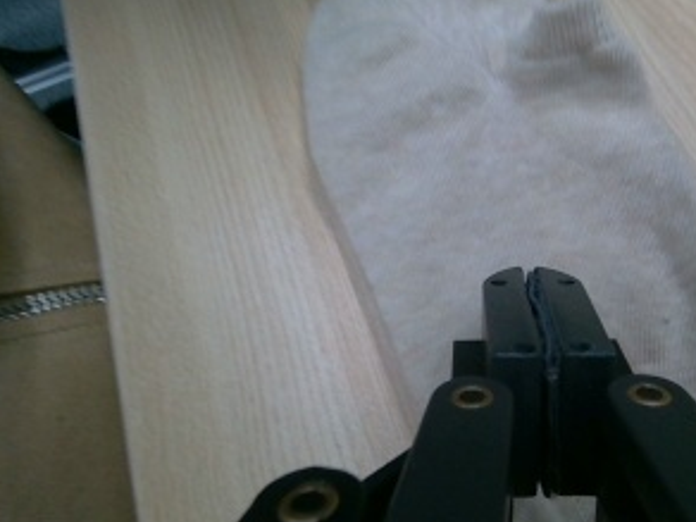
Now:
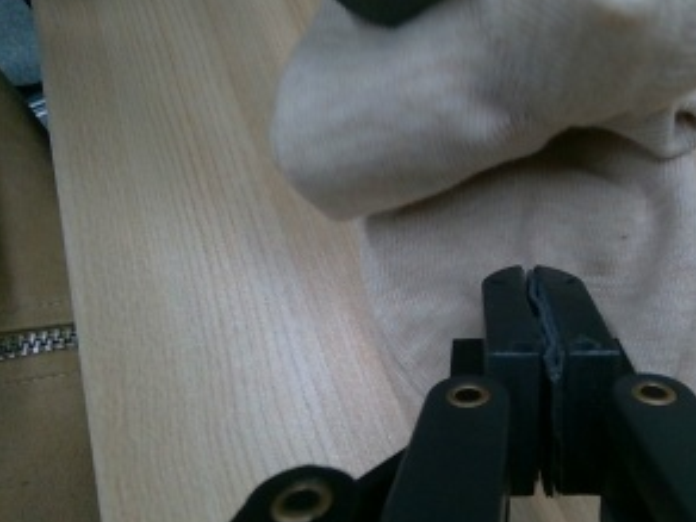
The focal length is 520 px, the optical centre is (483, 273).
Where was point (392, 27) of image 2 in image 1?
moved
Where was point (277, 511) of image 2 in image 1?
on the gripper
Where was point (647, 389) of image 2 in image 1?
on the gripper
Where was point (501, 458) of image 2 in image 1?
on the gripper
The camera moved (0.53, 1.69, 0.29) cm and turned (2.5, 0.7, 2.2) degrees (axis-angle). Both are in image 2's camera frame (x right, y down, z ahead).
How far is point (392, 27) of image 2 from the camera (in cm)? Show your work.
Match in image 1: it moved, so can't triangulate
Depth ≈ 7.9 cm
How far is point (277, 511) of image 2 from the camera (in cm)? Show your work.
Match in image 1: it moves with the camera, so can't triangulate
Depth ≈ 4.9 cm
